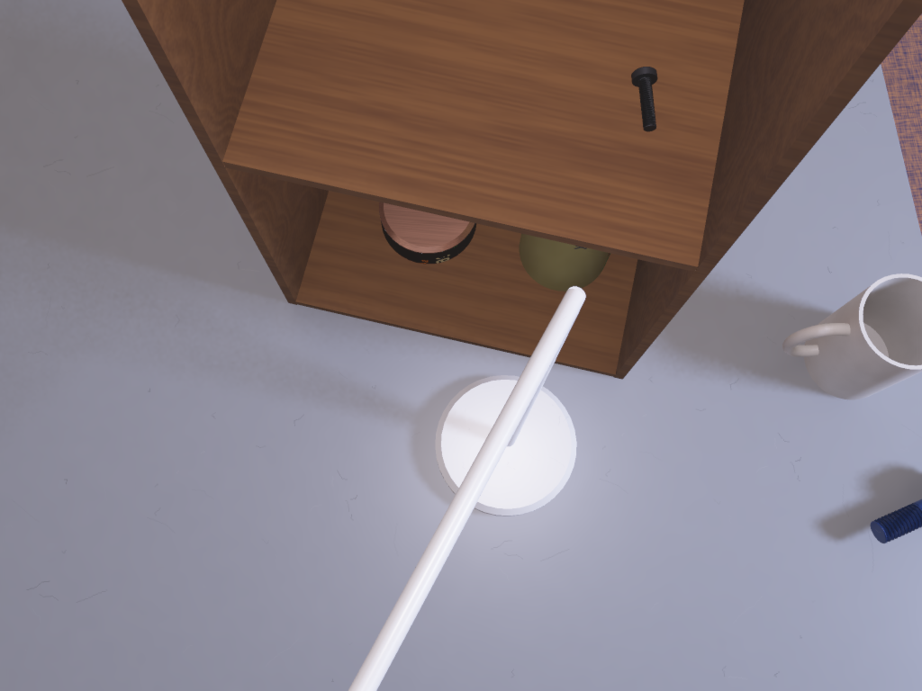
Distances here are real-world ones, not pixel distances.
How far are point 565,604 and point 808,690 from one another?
0.201 metres

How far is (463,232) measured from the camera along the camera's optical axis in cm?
76.5

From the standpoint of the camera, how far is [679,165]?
53.2cm

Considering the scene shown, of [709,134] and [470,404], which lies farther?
[470,404]

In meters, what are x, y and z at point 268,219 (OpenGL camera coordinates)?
(-0.138, 0.091, -0.647)

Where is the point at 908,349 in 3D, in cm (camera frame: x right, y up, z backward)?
(37.1, -0.3, -74.7)

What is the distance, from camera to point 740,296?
798 mm

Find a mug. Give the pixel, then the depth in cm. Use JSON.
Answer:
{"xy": [851, 348], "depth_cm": 69.9}

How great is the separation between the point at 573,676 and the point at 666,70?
0.461 metres

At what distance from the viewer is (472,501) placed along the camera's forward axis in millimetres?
474

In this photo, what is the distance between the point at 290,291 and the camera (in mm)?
756

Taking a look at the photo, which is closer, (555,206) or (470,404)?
(555,206)

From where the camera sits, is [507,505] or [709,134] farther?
[507,505]

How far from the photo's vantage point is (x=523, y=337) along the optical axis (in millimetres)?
777

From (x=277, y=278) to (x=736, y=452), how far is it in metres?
0.408

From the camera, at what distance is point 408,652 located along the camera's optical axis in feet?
2.346

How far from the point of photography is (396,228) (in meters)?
0.765

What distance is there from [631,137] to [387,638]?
316 mm
